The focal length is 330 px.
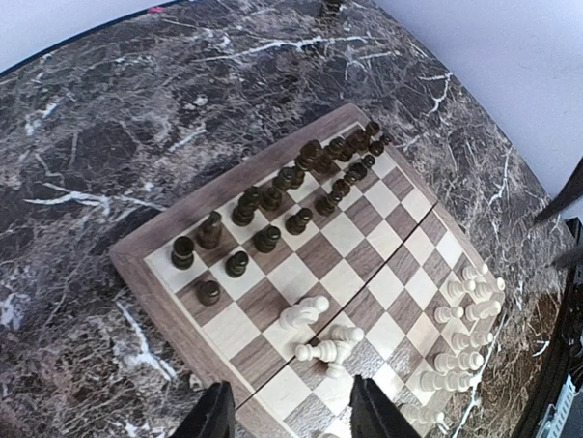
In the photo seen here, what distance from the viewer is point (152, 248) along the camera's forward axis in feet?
0.73

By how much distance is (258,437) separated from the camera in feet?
0.64

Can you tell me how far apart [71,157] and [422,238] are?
1.105 feet

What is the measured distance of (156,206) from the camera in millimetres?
259

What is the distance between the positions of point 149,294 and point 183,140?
0.485ft

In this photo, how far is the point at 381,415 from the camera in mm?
70

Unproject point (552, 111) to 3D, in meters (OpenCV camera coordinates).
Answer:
(0.479, -0.195, 0.455)

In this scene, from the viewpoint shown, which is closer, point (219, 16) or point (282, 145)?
point (282, 145)

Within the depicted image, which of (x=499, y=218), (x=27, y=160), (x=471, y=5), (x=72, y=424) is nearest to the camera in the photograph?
(x=72, y=424)

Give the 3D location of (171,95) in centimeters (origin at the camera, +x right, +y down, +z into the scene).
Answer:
(-12.1, -12.5, 30.5)

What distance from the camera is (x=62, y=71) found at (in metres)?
0.27

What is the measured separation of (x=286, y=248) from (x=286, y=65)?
9.44 inches

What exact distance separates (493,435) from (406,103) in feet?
1.45

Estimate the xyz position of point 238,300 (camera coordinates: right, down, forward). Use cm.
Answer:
(-3.7, 5.8, 22.9)

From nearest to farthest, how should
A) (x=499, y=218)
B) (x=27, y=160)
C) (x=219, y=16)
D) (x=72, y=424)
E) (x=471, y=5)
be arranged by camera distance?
(x=72, y=424) → (x=27, y=160) → (x=219, y=16) → (x=499, y=218) → (x=471, y=5)

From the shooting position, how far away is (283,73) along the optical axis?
0.37 metres

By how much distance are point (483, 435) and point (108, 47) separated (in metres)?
0.61

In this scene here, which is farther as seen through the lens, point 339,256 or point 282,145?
point 282,145

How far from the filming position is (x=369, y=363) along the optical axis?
0.796 feet

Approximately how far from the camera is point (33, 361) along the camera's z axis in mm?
179

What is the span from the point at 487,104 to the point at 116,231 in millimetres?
636

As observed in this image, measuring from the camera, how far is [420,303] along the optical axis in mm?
279

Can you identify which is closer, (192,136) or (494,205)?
(192,136)
